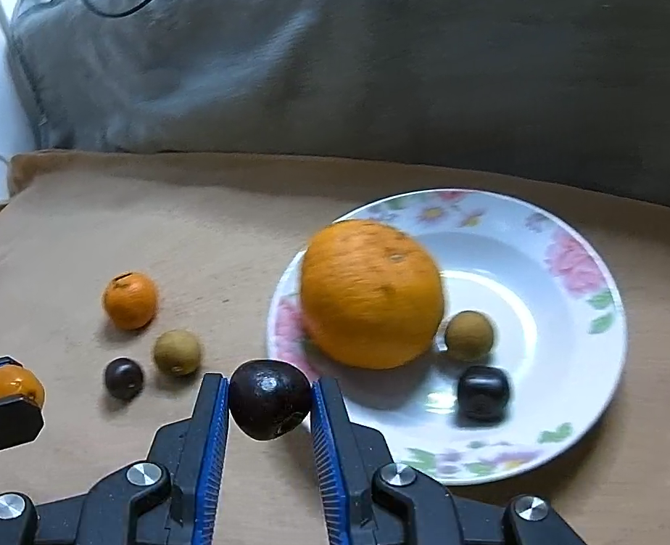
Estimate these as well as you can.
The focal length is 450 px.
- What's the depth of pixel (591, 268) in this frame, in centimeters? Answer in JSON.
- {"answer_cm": 21.3}
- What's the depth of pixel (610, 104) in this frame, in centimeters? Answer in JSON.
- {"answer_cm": 23.0}
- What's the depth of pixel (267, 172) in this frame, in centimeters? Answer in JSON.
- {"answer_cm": 35.8}
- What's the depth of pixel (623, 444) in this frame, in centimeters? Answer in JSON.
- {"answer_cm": 17.1}
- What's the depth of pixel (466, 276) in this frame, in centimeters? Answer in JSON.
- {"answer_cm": 25.3}
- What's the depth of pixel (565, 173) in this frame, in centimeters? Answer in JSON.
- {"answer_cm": 27.8}
